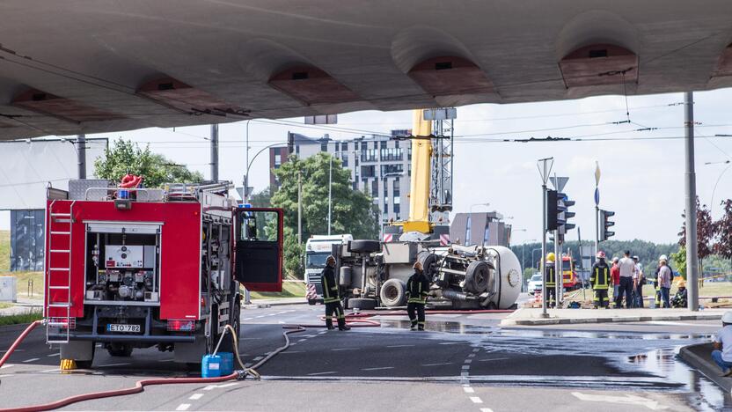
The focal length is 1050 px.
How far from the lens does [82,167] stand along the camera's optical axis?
3522cm

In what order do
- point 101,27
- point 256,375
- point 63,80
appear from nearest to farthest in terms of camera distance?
point 256,375
point 101,27
point 63,80

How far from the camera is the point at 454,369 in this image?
1686 centimetres

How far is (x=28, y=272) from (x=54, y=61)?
48390 mm

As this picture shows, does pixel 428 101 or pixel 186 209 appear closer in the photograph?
pixel 186 209

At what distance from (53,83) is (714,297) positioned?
3015 centimetres

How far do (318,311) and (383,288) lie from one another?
450 cm

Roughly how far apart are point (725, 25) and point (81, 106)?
15619mm

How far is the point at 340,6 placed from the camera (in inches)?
651

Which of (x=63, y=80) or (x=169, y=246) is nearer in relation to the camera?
(x=169, y=246)

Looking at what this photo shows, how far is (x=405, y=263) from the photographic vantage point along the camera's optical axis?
1357 inches

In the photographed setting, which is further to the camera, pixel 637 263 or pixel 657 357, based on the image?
pixel 637 263

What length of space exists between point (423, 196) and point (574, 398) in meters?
27.6

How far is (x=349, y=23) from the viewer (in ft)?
57.6

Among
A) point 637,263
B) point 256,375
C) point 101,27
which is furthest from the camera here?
point 637,263

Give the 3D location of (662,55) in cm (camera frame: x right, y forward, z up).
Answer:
(555, 1973, 281)

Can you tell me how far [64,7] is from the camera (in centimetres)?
1686

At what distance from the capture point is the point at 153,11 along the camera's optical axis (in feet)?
56.1

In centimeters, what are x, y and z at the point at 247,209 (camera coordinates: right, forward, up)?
(-210, 1862, -7)

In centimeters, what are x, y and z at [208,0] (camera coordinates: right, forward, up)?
(-248, 1652, 323)

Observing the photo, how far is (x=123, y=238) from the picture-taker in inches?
636

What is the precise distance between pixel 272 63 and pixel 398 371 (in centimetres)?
783

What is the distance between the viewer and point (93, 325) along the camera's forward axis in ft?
51.7
